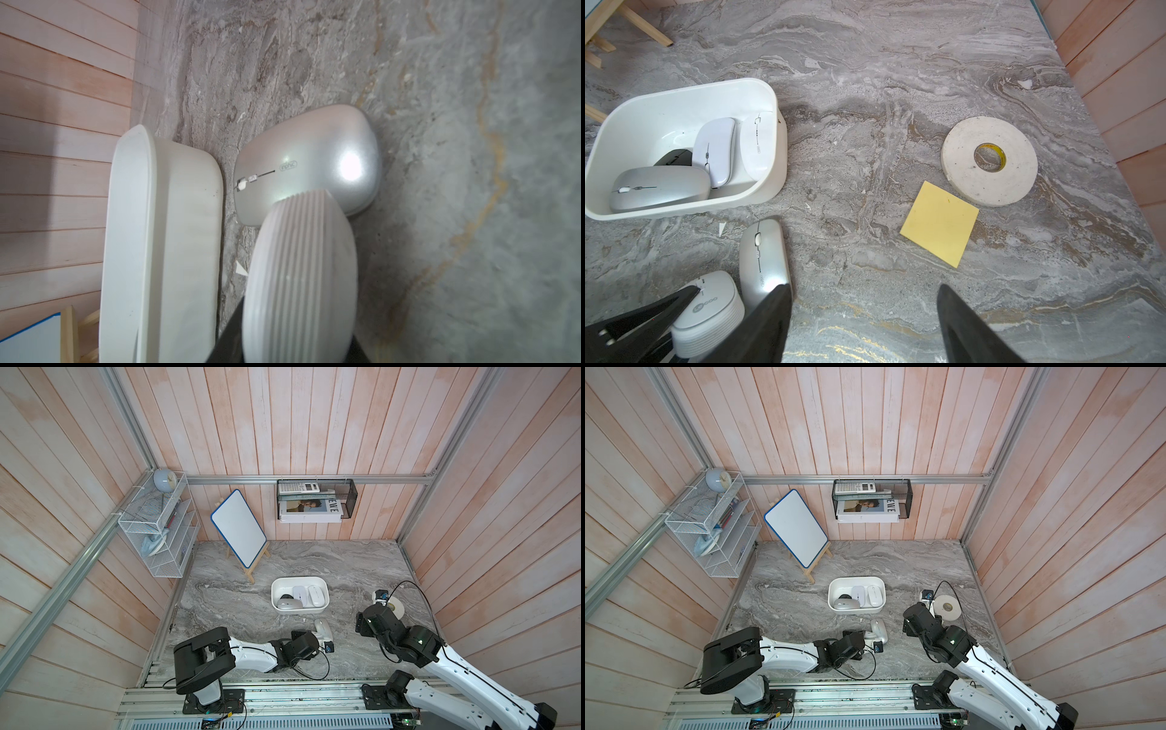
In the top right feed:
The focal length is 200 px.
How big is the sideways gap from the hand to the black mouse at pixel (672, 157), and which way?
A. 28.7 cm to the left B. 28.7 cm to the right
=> A.
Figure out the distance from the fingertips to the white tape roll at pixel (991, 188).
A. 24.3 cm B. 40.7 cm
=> A.
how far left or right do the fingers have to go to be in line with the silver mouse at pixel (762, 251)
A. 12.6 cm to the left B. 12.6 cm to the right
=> A.
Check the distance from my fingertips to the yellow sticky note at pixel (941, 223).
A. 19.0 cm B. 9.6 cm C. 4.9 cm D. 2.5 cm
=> A.
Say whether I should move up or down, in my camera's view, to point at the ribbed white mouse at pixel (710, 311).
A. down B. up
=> A.
